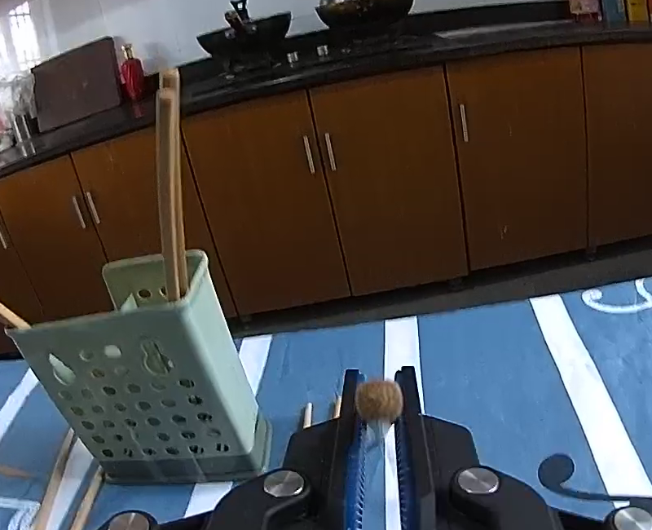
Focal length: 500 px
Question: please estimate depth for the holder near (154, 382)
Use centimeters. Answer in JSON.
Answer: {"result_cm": 27.9}

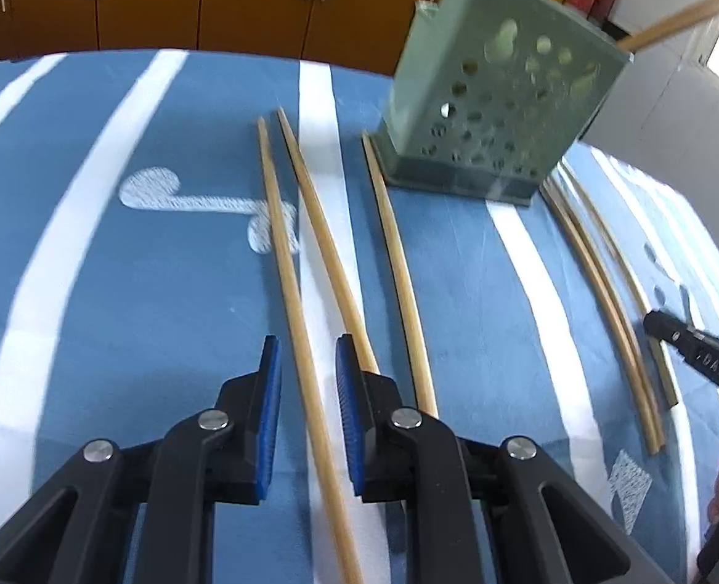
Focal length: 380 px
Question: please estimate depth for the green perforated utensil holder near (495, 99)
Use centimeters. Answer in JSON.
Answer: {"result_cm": 18.5}

